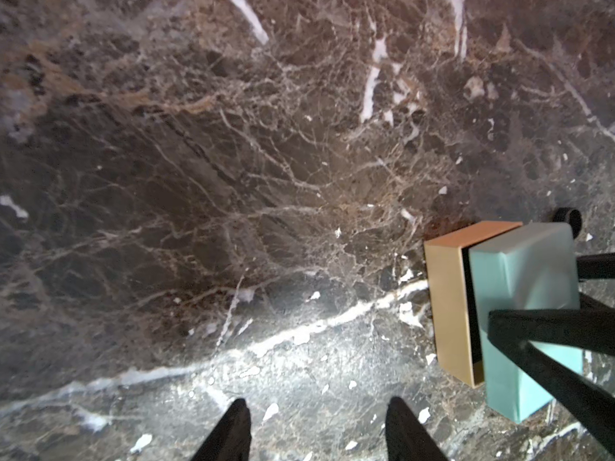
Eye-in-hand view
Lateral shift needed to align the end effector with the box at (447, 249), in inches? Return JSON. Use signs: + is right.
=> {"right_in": 2.7}
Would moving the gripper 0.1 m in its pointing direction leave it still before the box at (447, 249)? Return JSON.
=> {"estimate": false}
